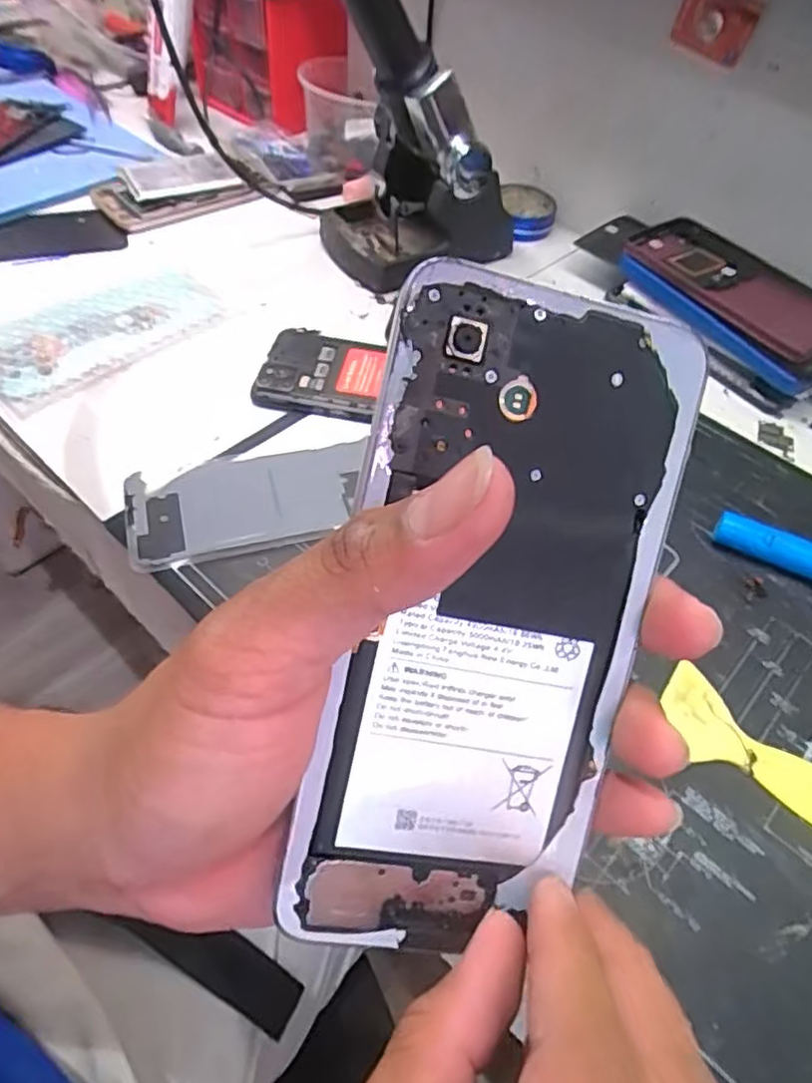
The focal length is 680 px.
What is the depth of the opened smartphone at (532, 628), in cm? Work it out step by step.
Edges: (555, 288), (423, 948)
Physical size across the view ≈ 16.1 cm
Size in the image = √((555 − 423)² + (948 − 288)²) = 673 px
Distance = focal length × physical size / size in the image = 680 × 16.1 / 673 = 16.3 cm
